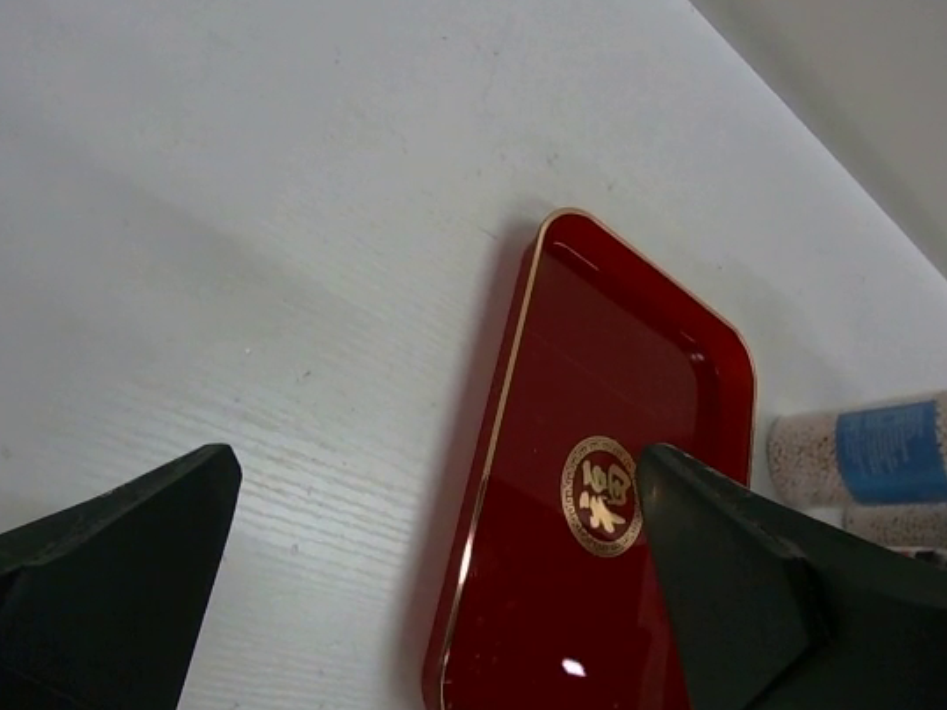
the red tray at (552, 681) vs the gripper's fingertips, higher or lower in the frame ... lower
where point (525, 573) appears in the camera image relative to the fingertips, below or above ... below
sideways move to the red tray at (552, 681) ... 4.4 cm to the right
